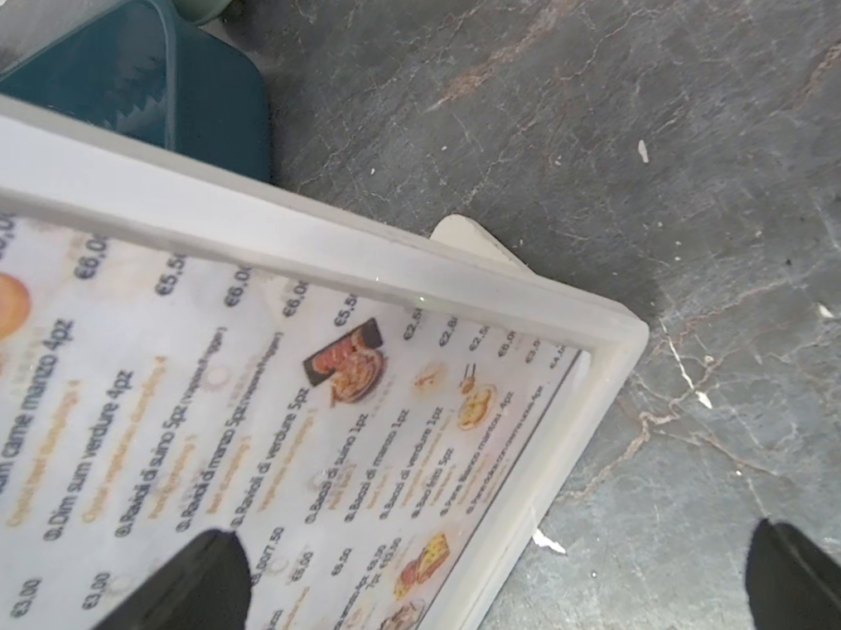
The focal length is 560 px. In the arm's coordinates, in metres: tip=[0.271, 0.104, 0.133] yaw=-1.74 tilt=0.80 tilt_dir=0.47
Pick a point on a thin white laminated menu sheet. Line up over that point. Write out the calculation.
Thin white laminated menu sheet: pixel (18, 392)
Where the gripper would land: (683, 437)
Error right in the picture ≈ -0.074 m
Error up in the picture ≈ 0.024 m
Picture right, in the arm's axes = (cos(yaw), sin(yaw)) = (cos(-1.74), sin(-1.74)) = (-0.168, -0.986)
Picture up, in the arm's axes = (-sin(yaw), cos(yaw)) = (0.986, -0.168)
Move = error right * picture right + error up * picture up = -0.074 * (-0.168, -0.986) + 0.024 * (0.986, -0.168) = (0.036, 0.069) m
Target = tip + move = (0.271, 0.104) + (0.036, 0.069) = (0.307, 0.173) m
Length of the move = sqrt(0.036^2 + 0.069^2) = 0.078 m
Lined up already (within 0.02 m)? 0.078 >= 0.02, so no
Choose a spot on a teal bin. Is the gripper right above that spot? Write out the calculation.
Teal bin: pixel (140, 75)
Where the gripper would land: (683, 437)
Error right in the picture ≈ -0.339 m
Error up in the picture ≈ 0.192 m
Picture right, in the arm's axes = (cos(yaw), sin(yaw)) = (cos(-1.74), sin(-1.74)) = (-0.168, -0.986)
Picture up, in the arm's axes = (-sin(yaw), cos(yaw)) = (0.986, -0.168)
Move = error right * picture right + error up * picture up = -0.339 * (-0.168, -0.986) + 0.192 * (0.986, -0.168) = (0.246, 0.302) m
Target = tip + move = (0.271, 0.104) + (0.246, 0.302) = (0.517, 0.406) m
Length of the move = sqrt(0.246^2 + 0.302^2) = 0.390 m
Lined up (within 0.02 m)? 0.390 >= 0.02, so no
